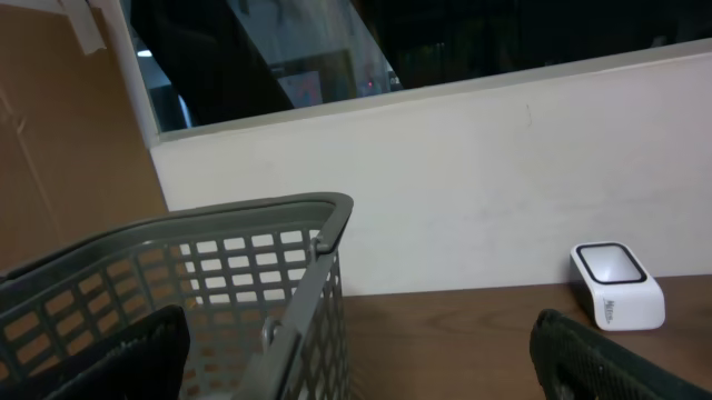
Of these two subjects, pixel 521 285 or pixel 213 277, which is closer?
pixel 213 277

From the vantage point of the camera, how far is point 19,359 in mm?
299

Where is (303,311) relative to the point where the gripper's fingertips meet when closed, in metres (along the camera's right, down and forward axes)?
(-0.022, 0.012, 0.055)

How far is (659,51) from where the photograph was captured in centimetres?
55.7

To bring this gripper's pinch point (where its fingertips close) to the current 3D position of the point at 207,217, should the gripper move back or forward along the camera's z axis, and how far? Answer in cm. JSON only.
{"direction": "forward", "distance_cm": 31.2}

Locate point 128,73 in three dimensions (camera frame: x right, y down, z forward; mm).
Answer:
(-435, -240, 675)

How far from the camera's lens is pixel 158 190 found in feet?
2.333

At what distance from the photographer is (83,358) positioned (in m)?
0.065

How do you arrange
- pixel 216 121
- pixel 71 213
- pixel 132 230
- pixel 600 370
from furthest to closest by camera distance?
1. pixel 216 121
2. pixel 71 213
3. pixel 132 230
4. pixel 600 370

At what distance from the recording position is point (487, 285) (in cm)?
67.7

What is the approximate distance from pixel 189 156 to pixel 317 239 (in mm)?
581

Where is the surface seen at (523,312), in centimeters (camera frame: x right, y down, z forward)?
(26.8, 18.3, 58.7)

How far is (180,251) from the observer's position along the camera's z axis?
0.426m

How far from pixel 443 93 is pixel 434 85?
0.110 feet

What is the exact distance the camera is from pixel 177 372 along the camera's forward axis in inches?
3.55

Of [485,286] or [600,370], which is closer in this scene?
[600,370]

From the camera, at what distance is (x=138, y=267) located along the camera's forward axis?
0.414m

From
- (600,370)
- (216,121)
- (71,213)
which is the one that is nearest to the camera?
(600,370)

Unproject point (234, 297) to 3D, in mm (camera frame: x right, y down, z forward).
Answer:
(-146, 113, 423)

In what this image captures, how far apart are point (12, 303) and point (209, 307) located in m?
0.177

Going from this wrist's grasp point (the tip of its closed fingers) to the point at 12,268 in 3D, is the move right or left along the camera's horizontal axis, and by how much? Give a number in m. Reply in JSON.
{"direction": "left", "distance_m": 0.291}

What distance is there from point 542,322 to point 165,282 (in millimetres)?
436

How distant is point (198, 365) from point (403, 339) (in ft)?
0.983

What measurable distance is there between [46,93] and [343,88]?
1.491 ft

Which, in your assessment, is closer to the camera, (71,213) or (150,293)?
(150,293)

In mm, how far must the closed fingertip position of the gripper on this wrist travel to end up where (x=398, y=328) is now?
542

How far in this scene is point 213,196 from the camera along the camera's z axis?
0.718 meters
